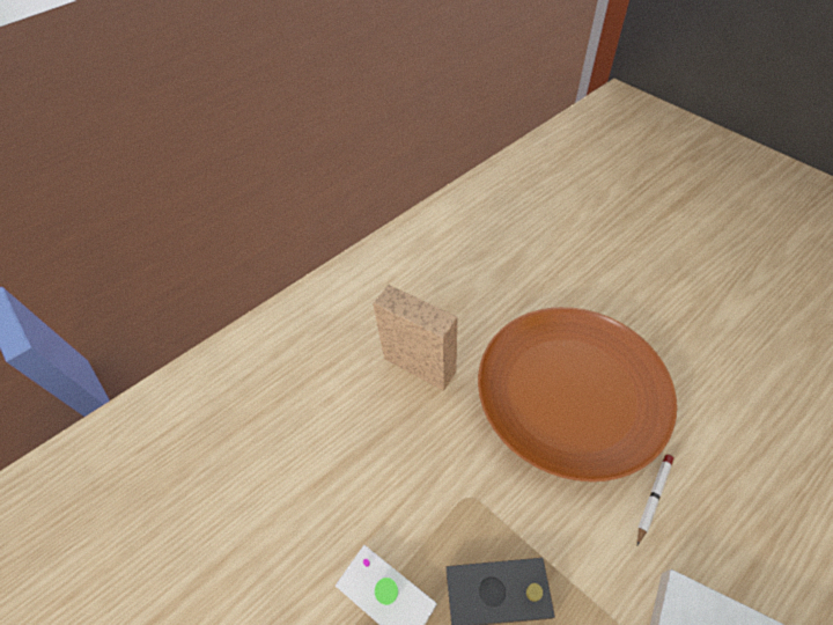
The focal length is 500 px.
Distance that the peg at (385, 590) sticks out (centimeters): 0.9
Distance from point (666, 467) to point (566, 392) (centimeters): 12.7
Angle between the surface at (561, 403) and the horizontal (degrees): 0
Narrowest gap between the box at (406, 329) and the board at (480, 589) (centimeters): 19.1
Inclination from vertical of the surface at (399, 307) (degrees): 89
